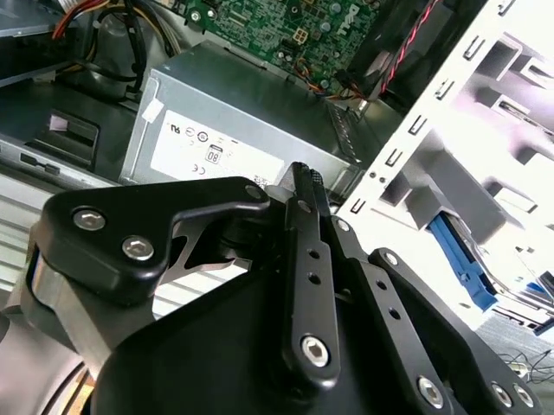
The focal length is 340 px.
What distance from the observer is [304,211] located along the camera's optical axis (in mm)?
119

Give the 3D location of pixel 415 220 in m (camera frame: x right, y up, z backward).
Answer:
(0.160, -0.018, -0.394)

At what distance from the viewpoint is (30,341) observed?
0.384 m

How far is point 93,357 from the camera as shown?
0.221ft

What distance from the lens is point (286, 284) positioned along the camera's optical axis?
0.257 ft

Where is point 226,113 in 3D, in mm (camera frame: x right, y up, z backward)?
(-30, 55, -204)

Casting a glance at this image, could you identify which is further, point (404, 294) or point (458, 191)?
point (458, 191)

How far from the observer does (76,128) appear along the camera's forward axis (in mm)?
215

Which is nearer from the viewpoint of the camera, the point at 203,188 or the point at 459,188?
the point at 203,188

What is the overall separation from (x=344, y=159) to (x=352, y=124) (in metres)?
0.095

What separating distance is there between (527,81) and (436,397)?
1.219ft

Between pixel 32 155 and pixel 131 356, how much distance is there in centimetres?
21.0

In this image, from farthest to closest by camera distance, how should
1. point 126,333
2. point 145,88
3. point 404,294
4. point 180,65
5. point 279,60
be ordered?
point 279,60, point 180,65, point 145,88, point 404,294, point 126,333

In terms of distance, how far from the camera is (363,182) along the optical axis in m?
0.208

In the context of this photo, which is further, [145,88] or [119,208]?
[145,88]

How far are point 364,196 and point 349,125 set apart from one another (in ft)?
0.342

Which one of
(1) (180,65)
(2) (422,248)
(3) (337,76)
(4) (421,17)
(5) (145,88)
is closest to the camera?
(4) (421,17)

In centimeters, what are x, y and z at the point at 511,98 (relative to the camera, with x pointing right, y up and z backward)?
(23.4, 10.7, -33.8)

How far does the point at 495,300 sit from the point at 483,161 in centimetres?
17.2

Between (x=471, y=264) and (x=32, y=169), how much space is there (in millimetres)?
351

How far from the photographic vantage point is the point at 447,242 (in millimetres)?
341

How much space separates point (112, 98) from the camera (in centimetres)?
34.7

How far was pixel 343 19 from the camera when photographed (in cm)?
29.6
